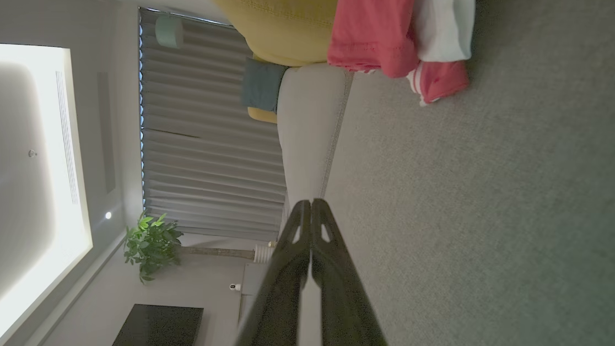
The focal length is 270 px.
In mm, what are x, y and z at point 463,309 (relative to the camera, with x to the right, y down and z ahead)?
(87, 76, 144)

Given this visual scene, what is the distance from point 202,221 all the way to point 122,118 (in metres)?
1.737

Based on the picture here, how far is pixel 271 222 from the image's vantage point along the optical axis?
431.2 centimetres

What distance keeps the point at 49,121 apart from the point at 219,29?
6.683 feet

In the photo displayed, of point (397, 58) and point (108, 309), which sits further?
point (108, 309)

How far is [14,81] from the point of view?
1.922m

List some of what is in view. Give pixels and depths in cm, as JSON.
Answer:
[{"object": "garment", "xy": [390, 21], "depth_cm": 17.5}]

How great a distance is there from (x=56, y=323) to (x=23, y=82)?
7.007 feet

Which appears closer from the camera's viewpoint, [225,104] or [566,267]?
[566,267]

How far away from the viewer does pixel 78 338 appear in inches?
91.28

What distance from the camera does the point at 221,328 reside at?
266.8 cm

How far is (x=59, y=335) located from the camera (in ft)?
7.561

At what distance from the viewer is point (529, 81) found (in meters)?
0.127

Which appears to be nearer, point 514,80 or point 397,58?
point 514,80

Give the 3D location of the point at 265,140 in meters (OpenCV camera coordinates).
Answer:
(-0.589, -0.454, 3.883)

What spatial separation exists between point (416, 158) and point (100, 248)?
165.92 inches

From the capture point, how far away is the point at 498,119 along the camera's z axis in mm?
140

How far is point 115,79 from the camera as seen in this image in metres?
3.257
